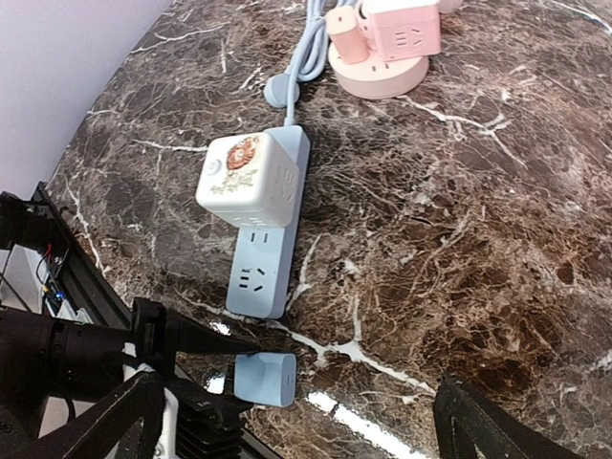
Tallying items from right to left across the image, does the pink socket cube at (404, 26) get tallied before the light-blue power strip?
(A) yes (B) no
A
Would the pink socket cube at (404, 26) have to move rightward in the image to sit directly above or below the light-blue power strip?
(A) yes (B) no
B
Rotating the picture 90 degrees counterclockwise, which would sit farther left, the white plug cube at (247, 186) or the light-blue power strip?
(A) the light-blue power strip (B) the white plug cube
B
